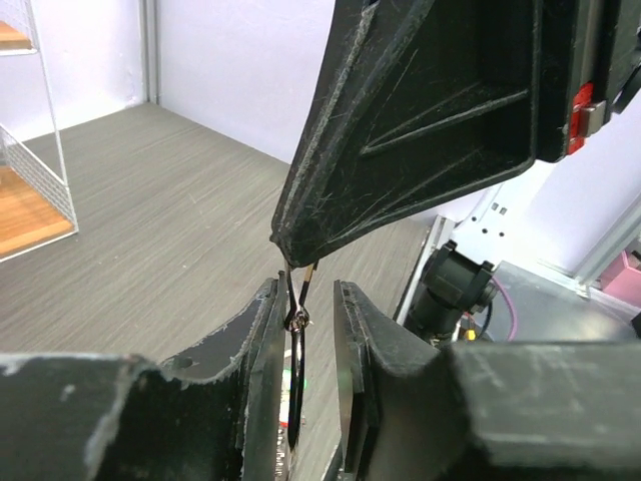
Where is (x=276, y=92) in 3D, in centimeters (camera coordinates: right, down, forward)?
(-9.1, -30.6, 80.1)

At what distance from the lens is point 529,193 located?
1.362 feet

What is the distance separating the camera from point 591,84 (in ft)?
0.340

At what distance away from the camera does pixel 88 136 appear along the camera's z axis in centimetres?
74.2

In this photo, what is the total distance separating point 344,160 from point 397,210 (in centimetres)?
2.4

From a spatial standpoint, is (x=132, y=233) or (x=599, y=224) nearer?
(x=132, y=233)

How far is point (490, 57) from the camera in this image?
103mm

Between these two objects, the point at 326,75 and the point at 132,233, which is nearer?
the point at 326,75

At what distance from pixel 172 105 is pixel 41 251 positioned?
53.3 centimetres

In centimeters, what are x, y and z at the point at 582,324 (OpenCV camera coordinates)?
(43.6, 13.6, 65.0)

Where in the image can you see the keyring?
[301, 289]

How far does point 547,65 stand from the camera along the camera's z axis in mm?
98

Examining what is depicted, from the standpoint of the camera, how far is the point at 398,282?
0.630 m

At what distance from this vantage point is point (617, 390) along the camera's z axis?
32 millimetres

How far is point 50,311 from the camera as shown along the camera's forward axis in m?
0.449

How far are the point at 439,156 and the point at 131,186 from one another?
2.133 feet

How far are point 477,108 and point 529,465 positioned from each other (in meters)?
0.093

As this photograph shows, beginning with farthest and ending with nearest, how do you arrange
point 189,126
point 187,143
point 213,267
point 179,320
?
1. point 189,126
2. point 187,143
3. point 213,267
4. point 179,320
